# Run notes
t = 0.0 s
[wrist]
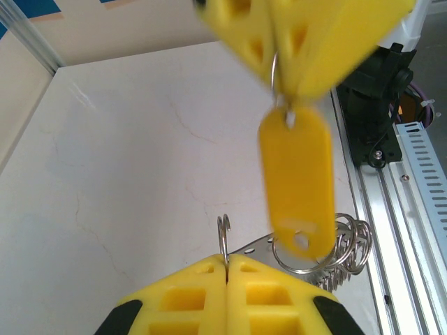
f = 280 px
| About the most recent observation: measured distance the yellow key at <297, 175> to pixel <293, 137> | 0.010 metres |
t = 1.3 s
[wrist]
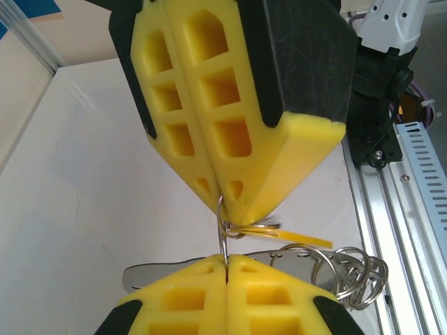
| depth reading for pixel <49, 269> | 0.453 metres |
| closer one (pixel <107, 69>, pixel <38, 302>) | Pixel <38, 302> |
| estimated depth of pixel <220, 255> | 0.088 metres |
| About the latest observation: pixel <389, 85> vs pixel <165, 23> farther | Pixel <389, 85> |
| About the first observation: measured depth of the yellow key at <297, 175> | 0.076 metres |
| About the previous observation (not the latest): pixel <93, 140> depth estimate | 0.592 metres |
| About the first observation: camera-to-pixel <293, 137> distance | 0.075 metres |
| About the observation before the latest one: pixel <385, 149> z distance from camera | 0.424 metres |
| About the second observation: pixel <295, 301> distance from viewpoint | 0.063 metres |
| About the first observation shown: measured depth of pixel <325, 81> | 0.073 metres |
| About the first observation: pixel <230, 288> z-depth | 0.069 metres |
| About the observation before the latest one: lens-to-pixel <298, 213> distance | 0.079 metres |
